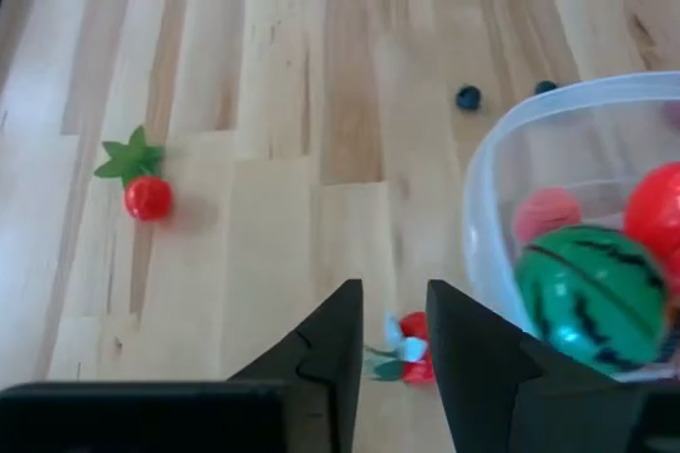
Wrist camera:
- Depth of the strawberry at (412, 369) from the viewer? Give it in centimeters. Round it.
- about 18 cm
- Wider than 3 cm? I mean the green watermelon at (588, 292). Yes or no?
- yes
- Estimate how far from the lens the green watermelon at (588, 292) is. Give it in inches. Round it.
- about 6 in
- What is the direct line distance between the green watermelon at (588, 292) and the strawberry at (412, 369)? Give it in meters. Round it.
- about 0.08 m
